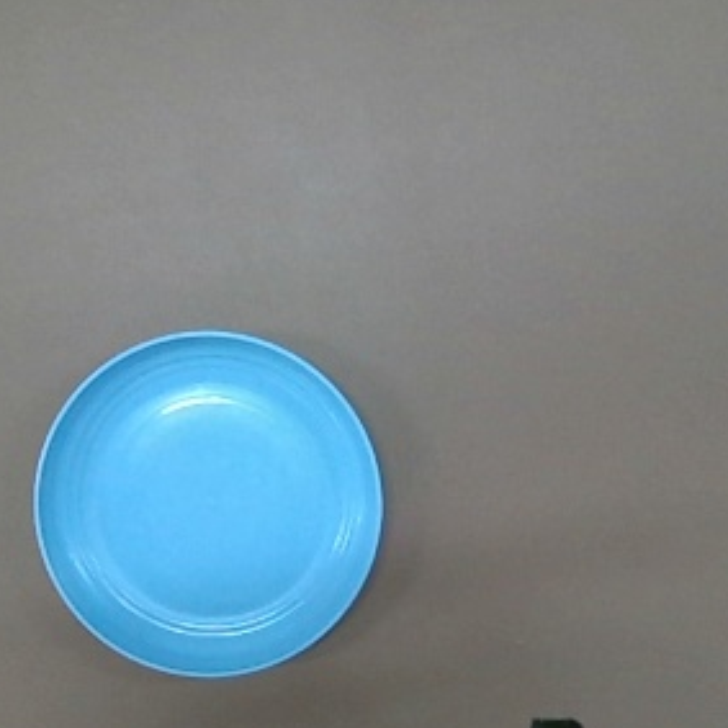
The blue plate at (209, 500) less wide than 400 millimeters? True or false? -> true
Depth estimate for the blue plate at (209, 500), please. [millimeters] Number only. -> 583
